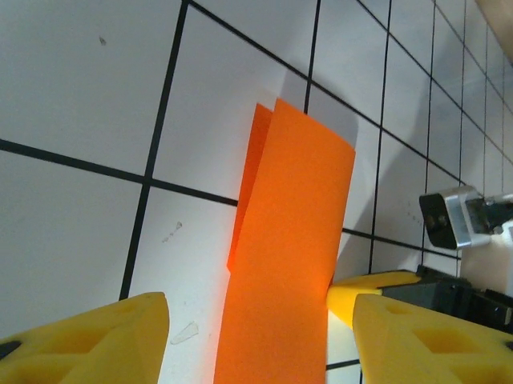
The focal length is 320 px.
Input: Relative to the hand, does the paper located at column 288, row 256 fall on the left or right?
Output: right
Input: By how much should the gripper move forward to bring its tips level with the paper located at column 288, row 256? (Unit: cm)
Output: 9.4 cm
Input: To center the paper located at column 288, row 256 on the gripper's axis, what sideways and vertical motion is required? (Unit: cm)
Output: 2.0 cm right and 5.3 cm down
